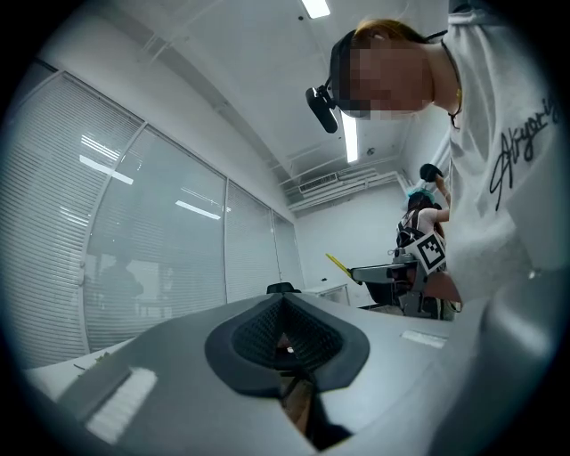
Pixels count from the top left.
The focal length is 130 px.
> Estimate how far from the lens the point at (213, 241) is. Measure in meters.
~1.18 meters
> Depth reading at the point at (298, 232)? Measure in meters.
~3.52 meters
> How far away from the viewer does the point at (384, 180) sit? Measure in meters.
~2.64 meters
